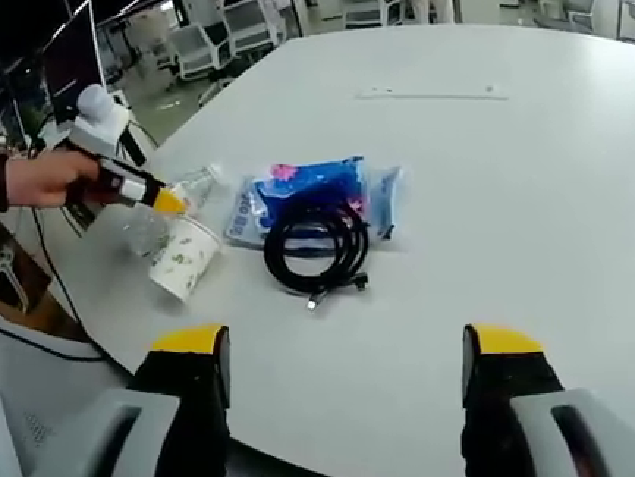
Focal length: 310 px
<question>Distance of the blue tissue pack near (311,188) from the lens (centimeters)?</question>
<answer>~34.0 centimeters.</answer>
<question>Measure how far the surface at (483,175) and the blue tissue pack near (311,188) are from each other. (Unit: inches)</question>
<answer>~8.3 inches.</answer>
